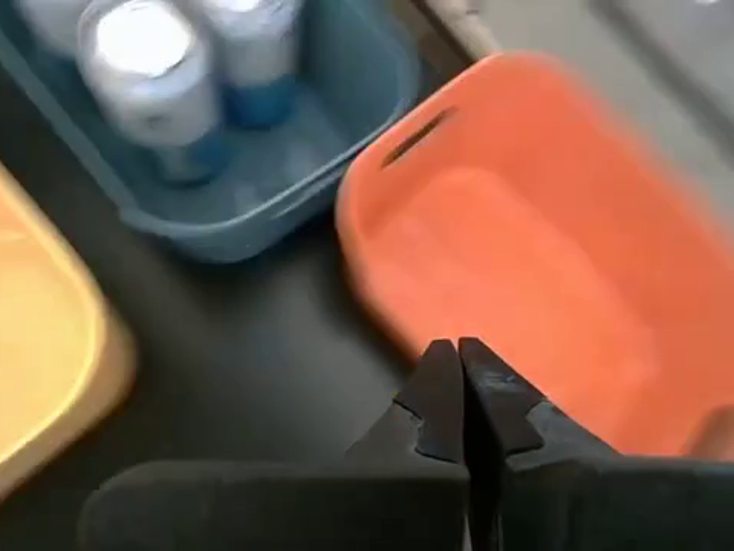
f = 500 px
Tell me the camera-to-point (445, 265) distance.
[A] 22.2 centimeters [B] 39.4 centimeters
B
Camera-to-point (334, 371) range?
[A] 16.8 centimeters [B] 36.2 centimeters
B
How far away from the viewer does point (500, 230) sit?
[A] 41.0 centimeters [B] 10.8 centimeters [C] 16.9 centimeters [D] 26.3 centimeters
A
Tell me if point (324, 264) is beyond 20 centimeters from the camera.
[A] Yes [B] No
A
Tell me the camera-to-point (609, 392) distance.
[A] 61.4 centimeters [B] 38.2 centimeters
B
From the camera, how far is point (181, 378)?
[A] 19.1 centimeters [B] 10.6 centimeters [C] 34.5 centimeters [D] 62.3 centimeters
C
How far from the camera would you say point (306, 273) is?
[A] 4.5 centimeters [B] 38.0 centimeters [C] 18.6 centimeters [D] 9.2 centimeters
B
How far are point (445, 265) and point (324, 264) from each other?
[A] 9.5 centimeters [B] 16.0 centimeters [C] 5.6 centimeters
A
